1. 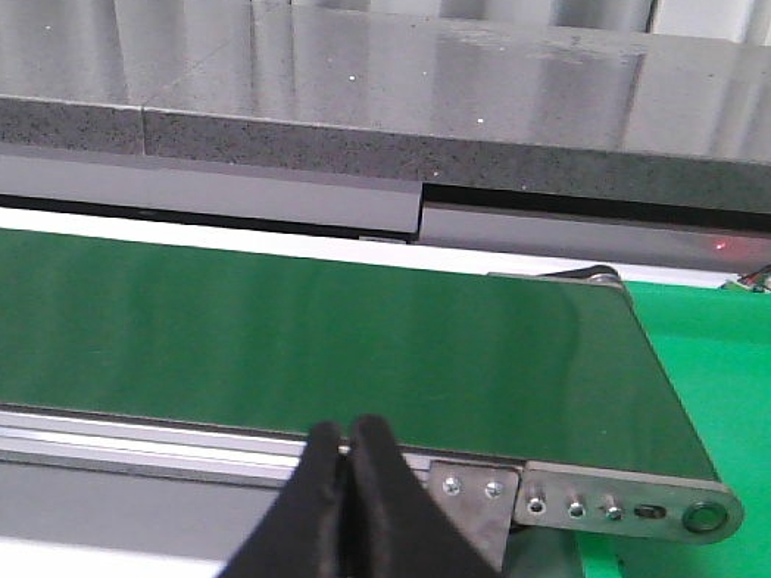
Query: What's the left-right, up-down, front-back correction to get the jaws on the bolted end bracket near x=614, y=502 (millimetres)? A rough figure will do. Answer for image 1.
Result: Right 96 mm; down 101 mm; forward 126 mm
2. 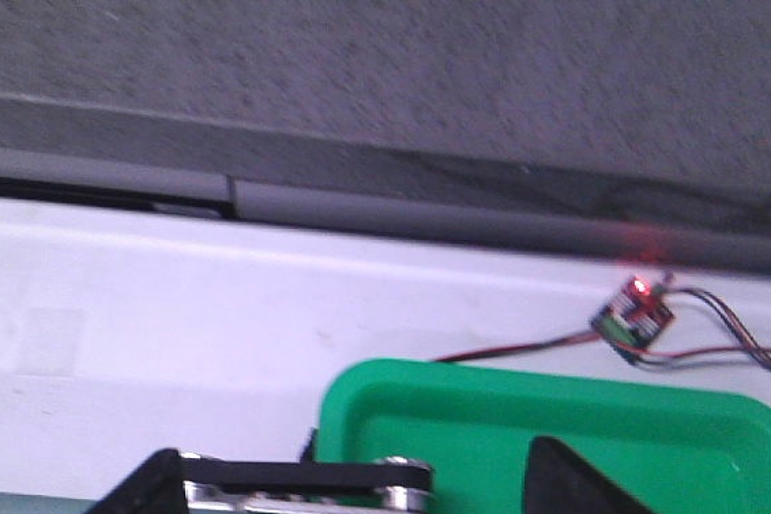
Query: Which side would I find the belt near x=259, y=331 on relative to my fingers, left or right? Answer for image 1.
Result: Left
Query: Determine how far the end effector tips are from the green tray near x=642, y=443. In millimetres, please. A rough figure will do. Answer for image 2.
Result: 305 mm
